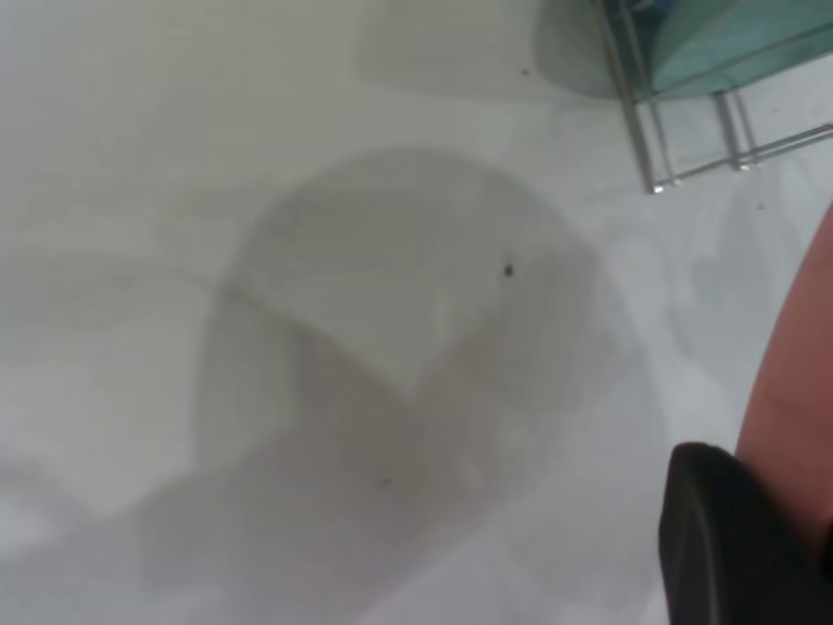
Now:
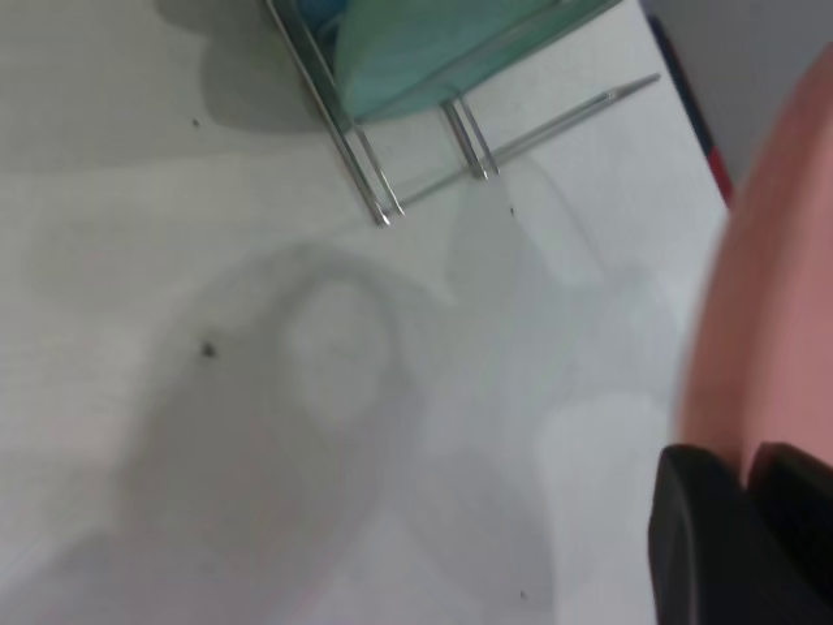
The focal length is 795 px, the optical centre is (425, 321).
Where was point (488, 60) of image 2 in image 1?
[793, 52]
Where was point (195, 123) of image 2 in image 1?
[524, 72]
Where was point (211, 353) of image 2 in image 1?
[510, 272]
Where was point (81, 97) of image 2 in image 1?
[447, 34]
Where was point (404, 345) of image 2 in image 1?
[655, 309]
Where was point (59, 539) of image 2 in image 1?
[390, 395]
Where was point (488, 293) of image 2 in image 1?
[731, 280]
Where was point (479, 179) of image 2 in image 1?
[737, 170]
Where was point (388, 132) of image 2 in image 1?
[671, 110]
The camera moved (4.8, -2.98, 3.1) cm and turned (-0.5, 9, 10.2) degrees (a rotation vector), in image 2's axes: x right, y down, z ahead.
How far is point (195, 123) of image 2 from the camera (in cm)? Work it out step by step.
In image 1: (524, 72)
Lens distortion: small
With the camera's turn undone = (524, 72) rotated by (0.5, -9, -10.2) degrees = (353, 63)
Disparity in x = 353 - 195 = 158 px
Pixels from centre = 353 - 425 = -72 px
Depth = (focal length * move right - pixels from centre * move ahead) / disparity = (795 * 4.8 - (-72) * 3.1) / 158 = (3816 - (-223.2)) / 158 = 4039.2 / 158 = 25.6 cm
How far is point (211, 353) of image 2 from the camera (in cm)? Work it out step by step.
In image 1: (510, 272)
Lens distortion: small
With the camera's turn undone = (510, 272) rotated by (0.5, -9, -10.2) degrees = (375, 262)
Disparity in x = 375 - 211 = 164 px
Pixels from centre = 375 - 425 = -50 px
Depth = (focal length * move right - pixels from centre * move ahead) / disparity = (795 * 4.8 - (-50) * 3.1) / 164 = (3816 - (-155)) / 164 = 3971 / 164 = 24.2 cm
